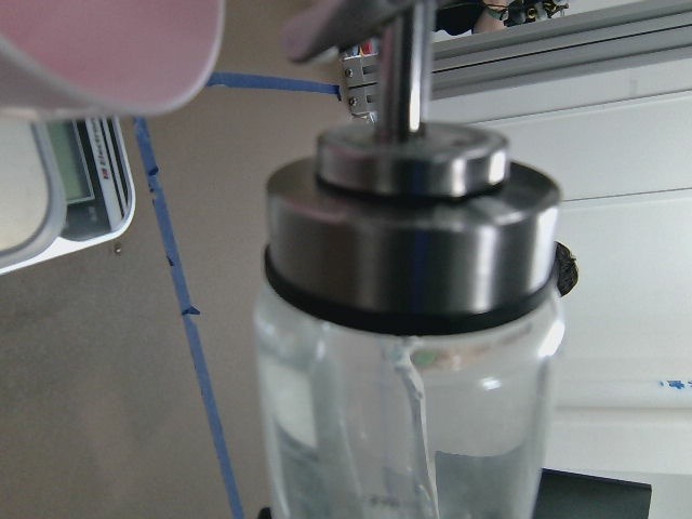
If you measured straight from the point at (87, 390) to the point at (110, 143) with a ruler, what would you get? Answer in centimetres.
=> 10.5
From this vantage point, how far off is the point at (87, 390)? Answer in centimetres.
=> 21.2
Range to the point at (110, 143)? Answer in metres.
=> 0.206
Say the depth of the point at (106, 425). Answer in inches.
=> 8.7
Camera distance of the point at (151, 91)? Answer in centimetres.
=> 8.7
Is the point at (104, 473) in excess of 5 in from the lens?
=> yep
